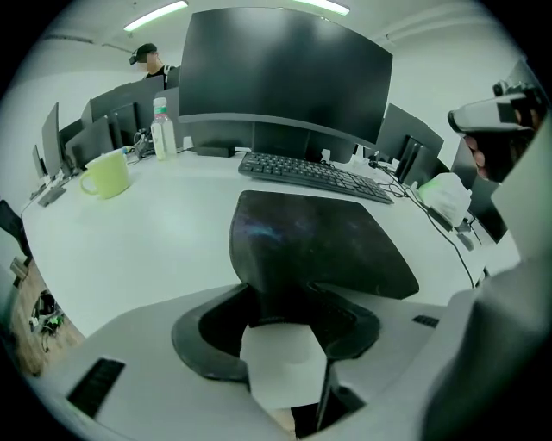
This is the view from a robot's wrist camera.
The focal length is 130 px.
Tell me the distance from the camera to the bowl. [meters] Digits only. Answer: can't see any bowl
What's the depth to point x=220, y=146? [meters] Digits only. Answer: 0.373
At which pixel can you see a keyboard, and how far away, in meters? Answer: x=315, y=174, 0.286 m
